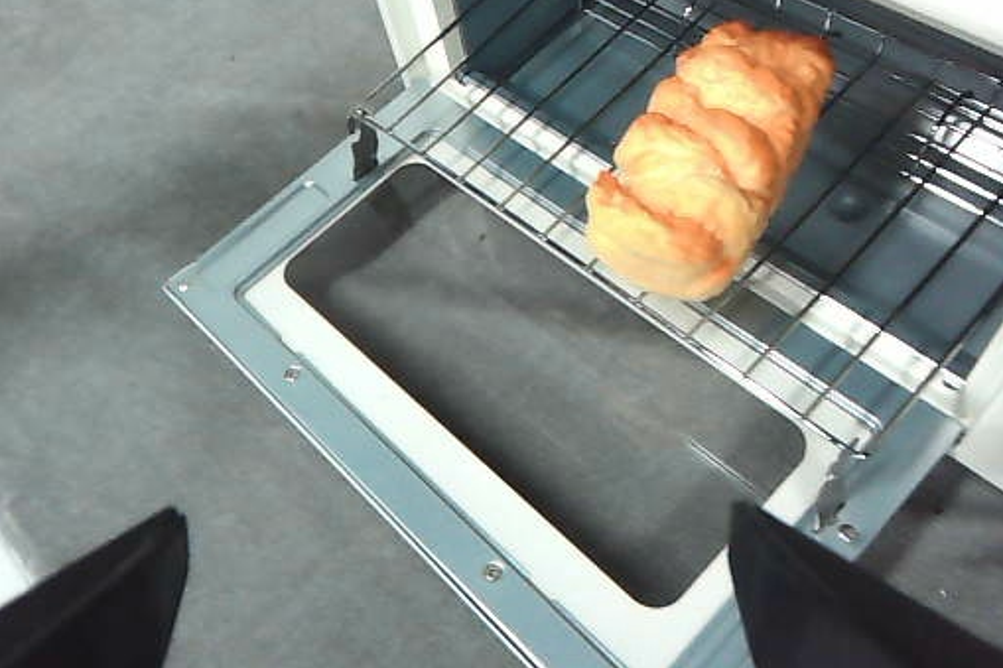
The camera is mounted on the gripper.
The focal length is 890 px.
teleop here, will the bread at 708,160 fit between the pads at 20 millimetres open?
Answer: No
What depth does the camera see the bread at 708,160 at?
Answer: 29.0 centimetres
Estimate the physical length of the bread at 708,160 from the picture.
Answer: 10.5 centimetres
